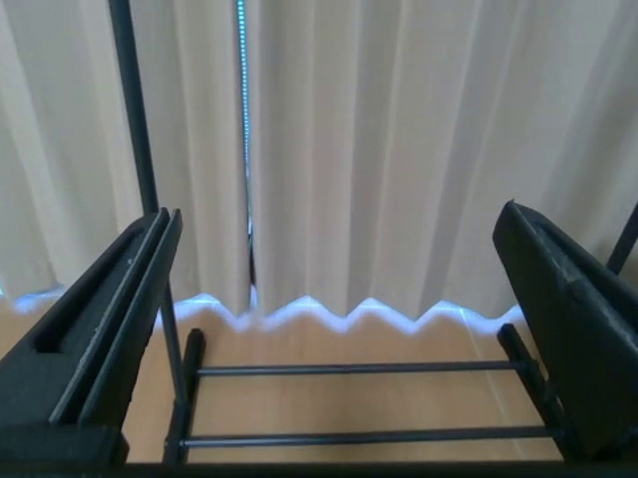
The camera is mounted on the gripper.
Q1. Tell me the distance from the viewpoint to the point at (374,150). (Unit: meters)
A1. 0.852

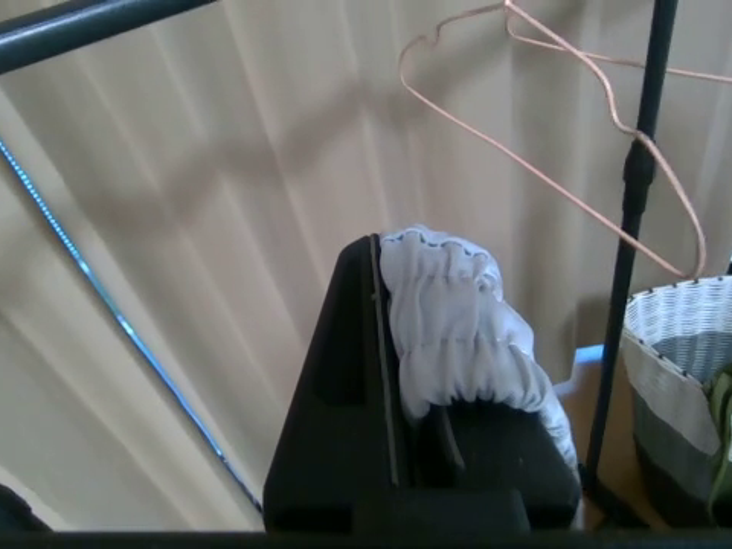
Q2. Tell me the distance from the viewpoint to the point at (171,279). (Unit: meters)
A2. 0.640

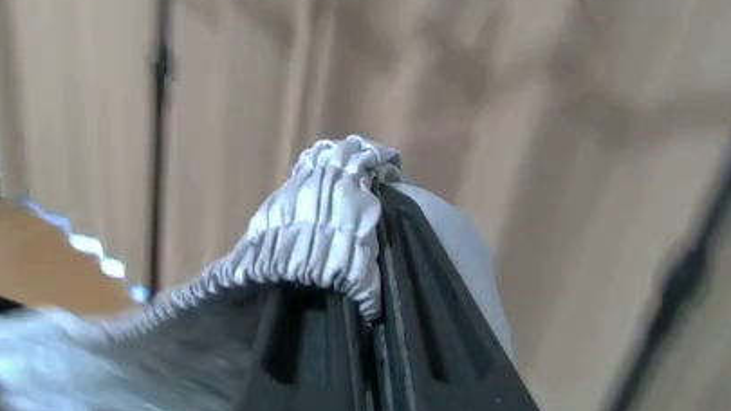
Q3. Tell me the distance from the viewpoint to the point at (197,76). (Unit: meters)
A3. 1.021

